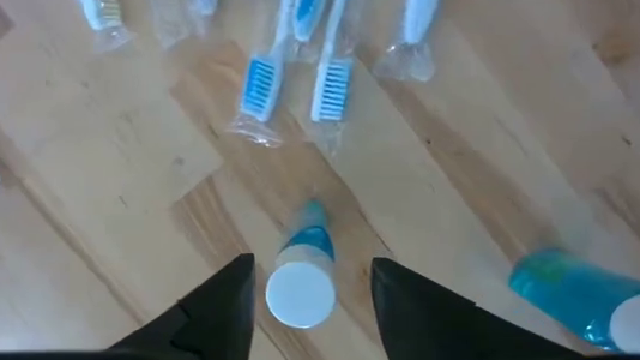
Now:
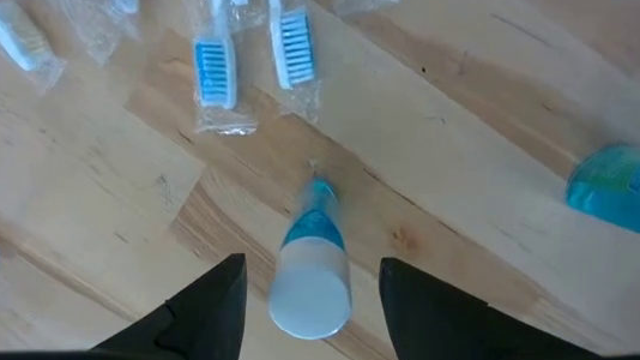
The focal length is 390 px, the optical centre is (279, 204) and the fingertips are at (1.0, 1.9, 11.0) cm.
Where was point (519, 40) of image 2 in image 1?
[508, 143]
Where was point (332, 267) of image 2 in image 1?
[326, 273]
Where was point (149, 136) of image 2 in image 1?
[182, 121]
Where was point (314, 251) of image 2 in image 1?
[314, 257]
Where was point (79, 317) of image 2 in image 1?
[54, 264]
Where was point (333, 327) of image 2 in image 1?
[317, 319]
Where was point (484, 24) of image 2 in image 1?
[486, 122]
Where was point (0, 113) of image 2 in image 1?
[51, 56]
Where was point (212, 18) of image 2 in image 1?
[273, 43]
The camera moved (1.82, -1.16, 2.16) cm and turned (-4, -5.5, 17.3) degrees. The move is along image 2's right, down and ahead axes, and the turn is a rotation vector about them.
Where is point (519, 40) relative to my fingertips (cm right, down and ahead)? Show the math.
Match in image 1: (508, 143)
Lens distortion: small, but there's too little parallax to triangulate reliably
Depth ≈ 16.9 cm
Right of the camera ≈ 10.6 cm
Down from the camera ≈ -7.2 cm
From the fingertips = (right, down, depth) − fingertips = (10.6, -7.2, 16.9) − (1.0, 1.9, 11.0) = (9.6, -9.1, 5.9) cm
Between the fingers? no
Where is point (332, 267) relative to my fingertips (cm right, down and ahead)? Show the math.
Match in image 1: (326, 273)
Lens distortion: small
Corrected for the turn = (326, 273) rotated by (4, 5.5, -17.3) degrees = (378, 224)
Shift in x = 378 − 332 = 46 px
Pixels from centre = 378 − 279 = 99 px
Depth = (focal length × move right − pixels from centre × move ahead) ÷ shift = (390 × 1.82 − 99 × 2.16) ÷ 46 = (709.8 − 213.84) ÷ 46 = 495.96 ÷ 46 = 10.8 cm
Right of the camera = (x − centre x) × depth ÷ focal length = (332 − 279) × 10.8 ÷ 390 = 1.5 cm
Down from the camera = (y − centre y) × depth ÷ focal length = (267 − 204) × 10.8 ÷ 390 = 1.7 cm
From the fingertips = (right, down, depth) − fingertips = (1.5, 1.7, 10.8) − (1.0, 1.9, 11.0) = (0.5, -0.2, -0.2) cm
Between the fingers? yes
